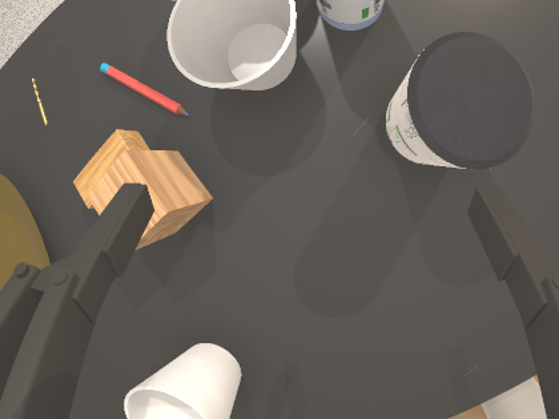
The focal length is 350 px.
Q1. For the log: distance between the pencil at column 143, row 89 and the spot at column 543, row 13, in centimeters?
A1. 37.2 cm

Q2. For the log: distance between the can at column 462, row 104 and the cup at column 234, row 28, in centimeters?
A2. 20.0 cm

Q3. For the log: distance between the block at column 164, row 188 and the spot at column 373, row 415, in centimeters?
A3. 28.5 cm

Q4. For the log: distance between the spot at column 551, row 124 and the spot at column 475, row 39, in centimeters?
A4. 17.1 cm

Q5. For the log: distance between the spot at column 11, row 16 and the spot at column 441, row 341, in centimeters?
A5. 196.9 cm

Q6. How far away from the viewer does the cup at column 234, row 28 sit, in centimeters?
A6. 25.8 cm

